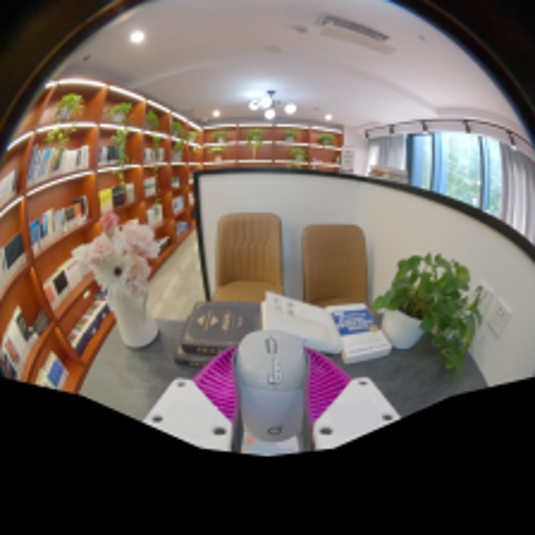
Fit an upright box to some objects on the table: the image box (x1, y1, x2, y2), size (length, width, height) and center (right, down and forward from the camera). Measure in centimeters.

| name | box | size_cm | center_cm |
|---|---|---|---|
| blue and white book | [325, 303, 392, 363] | [20.3, 14.5, 3.0] | [25.2, 18.5, 54.1] |

